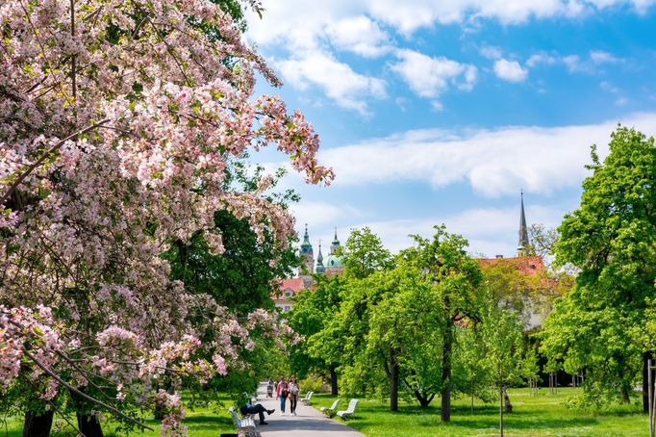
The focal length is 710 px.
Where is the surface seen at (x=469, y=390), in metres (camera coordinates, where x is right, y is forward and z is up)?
(6.93, 34.81, -8.39)

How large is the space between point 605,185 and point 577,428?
37.6 feet

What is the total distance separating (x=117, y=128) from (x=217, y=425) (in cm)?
2210

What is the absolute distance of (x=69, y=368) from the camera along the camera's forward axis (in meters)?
7.07

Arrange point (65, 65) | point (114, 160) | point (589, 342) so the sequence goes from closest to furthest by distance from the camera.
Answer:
point (114, 160) → point (65, 65) → point (589, 342)

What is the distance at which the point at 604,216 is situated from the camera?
31.0m

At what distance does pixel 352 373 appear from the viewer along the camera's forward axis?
34.9m

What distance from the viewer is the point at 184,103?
593 cm

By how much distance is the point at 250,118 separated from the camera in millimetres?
6352

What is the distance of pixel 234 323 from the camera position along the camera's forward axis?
421 inches

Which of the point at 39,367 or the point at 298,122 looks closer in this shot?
the point at 39,367

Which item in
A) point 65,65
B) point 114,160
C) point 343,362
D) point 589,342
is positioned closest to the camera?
point 114,160

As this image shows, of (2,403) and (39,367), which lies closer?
(39,367)

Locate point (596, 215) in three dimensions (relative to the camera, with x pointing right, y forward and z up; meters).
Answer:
(11.73, 31.09, 0.15)

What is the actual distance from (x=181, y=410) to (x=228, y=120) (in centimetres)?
259

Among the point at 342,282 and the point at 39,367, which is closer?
the point at 39,367

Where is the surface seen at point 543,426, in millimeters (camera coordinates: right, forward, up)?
(7894, 26047, -7612)

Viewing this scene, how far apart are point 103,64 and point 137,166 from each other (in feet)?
10.2

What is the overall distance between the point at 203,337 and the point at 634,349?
22046 millimetres

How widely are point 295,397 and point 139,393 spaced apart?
1052 inches

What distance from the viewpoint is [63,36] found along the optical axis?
23.9 feet

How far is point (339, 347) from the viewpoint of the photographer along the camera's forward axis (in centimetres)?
3816

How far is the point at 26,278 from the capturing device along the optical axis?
844 cm
